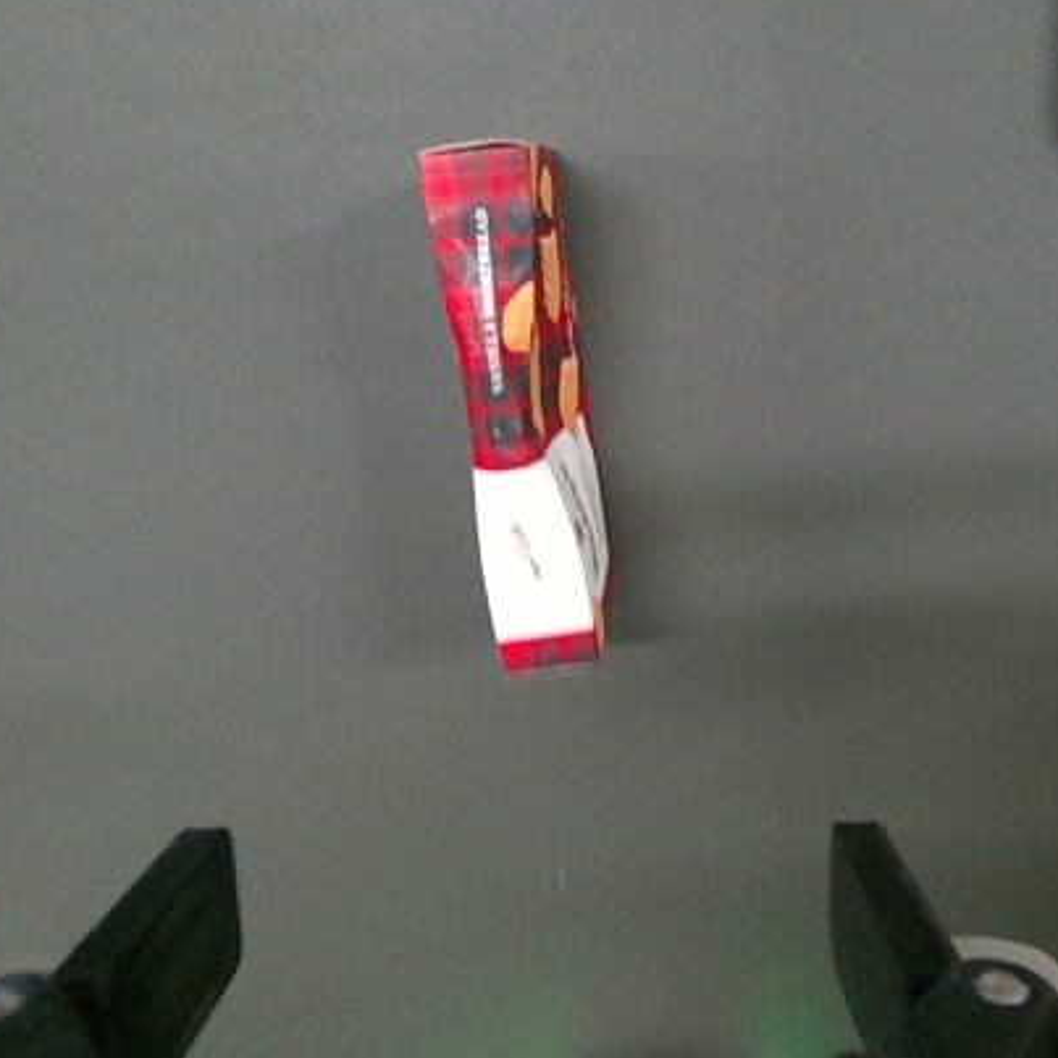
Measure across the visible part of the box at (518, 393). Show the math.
Actual size ≈ 21.1 cm
Edge pixels: (486, 142), (554, 666)
Size in pixels = sqrt((554 - 486)^2 + (666 - 142)^2) = 528 px
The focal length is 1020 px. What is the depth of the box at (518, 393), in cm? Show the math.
Depth = focal length * actual size / size in pixels = 1020 * 21.1 / 528 = 40.8 cm
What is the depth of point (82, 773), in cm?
55.0
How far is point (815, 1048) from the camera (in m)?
0.603
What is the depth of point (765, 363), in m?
0.485
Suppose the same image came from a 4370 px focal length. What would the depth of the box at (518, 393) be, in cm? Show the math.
Depth = focal length * actual size / size in pixels = 4370 * 21.1 / 528 = 174.6 cm
